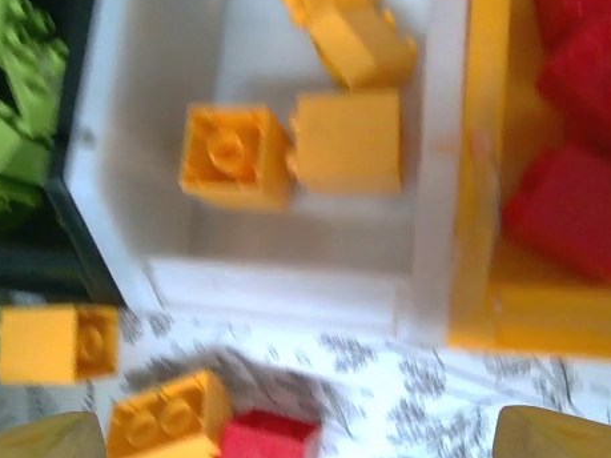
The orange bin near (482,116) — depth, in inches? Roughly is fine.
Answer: The orange bin near (482,116) sits about 5 inches away.
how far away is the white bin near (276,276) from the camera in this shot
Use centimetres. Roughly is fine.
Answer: About 18 centimetres from the camera.
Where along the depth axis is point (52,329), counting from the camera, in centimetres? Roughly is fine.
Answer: Depth: 21 centimetres.
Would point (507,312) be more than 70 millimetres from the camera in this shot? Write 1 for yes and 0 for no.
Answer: 1
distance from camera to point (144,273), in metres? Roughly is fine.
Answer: Roughly 0.19 metres from the viewpoint.
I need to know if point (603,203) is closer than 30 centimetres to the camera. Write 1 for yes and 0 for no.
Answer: 1
